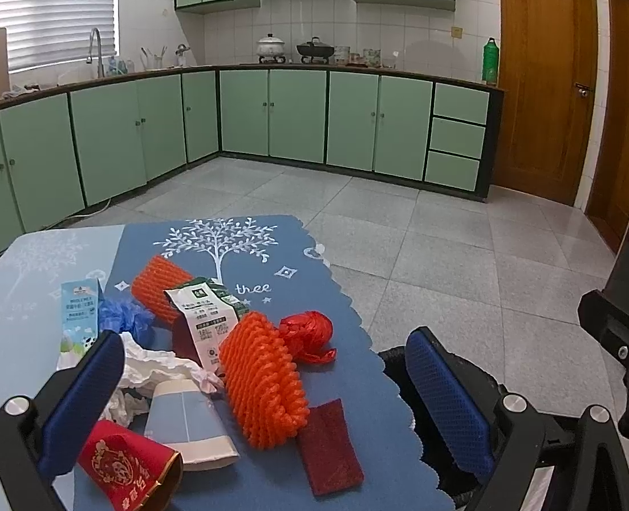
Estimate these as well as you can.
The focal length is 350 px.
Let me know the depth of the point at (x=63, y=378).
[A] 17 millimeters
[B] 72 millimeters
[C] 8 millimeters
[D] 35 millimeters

B

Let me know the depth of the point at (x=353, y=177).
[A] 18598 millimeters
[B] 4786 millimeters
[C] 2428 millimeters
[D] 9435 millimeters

C

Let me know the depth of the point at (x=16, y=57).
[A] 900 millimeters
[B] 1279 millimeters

B

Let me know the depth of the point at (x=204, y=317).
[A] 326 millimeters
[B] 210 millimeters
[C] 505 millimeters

A

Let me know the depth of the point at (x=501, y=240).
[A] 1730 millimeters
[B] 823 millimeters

A

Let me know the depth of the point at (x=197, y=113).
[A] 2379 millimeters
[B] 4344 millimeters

A

